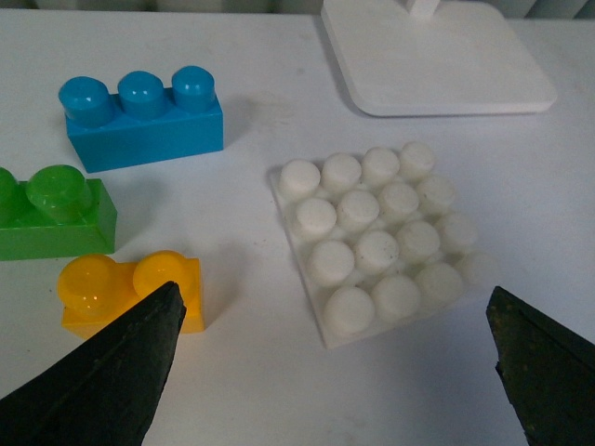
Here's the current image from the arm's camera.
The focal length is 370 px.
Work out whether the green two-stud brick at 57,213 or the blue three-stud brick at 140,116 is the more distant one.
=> The blue three-stud brick.
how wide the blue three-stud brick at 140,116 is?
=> 0.062 m.
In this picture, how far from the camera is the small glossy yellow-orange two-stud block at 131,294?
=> 0.178 m.
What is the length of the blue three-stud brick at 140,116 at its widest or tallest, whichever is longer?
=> 0.095 m.
